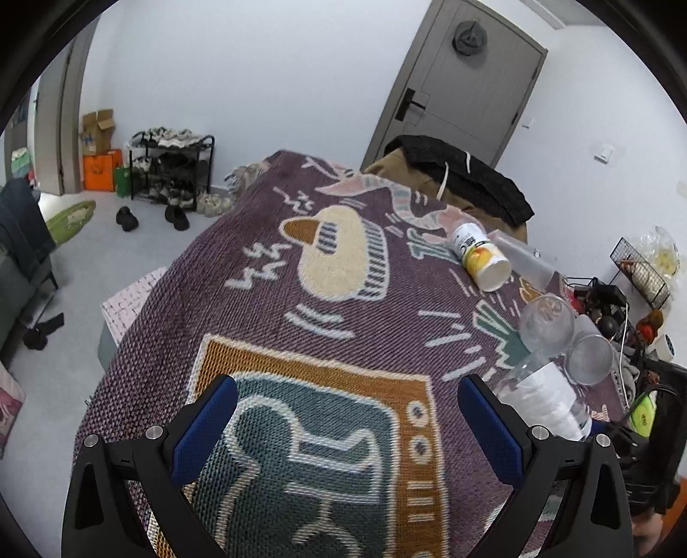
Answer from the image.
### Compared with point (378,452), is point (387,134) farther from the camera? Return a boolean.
True

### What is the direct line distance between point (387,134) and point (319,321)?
About 1654 mm, straight-line.

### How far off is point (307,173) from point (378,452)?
Around 448 mm, point to point.

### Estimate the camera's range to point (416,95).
Close to 1252 mm.

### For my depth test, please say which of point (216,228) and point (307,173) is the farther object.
Point (307,173) is farther.

